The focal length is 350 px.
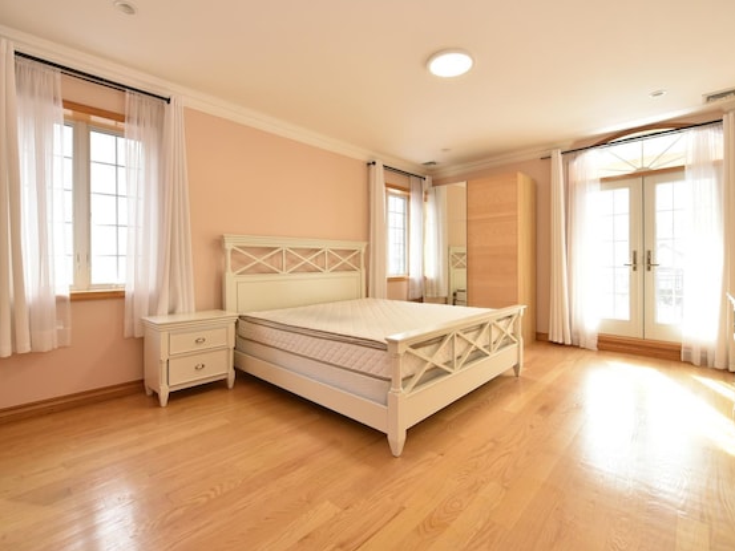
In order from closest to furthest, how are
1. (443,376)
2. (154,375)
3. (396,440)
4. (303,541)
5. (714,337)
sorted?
(303,541), (396,440), (443,376), (154,375), (714,337)

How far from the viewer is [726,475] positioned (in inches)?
69.8

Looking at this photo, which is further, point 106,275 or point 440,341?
point 106,275

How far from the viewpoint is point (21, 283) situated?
252cm

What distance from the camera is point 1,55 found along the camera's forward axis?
8.07 feet

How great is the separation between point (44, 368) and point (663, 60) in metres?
5.29

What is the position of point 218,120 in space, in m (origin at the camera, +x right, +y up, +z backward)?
(-1.47, 1.56, -3.59)

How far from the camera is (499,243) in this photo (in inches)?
186

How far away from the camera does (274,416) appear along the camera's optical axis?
8.76 feet

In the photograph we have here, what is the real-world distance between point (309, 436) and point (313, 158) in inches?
129

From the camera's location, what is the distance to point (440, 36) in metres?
2.46

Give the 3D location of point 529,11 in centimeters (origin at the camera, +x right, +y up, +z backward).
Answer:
(103, 168, -218)

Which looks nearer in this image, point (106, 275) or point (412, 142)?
point (106, 275)

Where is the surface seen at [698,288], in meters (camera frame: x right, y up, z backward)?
(3.51, -0.14, -3.58)

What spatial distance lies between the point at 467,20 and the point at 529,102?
4.97 ft

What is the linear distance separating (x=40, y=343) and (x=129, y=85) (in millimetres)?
2146

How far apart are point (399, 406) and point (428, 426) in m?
0.54

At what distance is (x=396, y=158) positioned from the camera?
5.42 meters

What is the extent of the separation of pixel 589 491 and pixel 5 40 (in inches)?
175

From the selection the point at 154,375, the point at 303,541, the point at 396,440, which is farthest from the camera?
the point at 154,375

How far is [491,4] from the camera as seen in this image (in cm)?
213

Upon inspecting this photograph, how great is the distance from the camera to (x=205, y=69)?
2.98 m

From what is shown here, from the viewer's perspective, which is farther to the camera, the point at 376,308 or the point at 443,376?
the point at 376,308
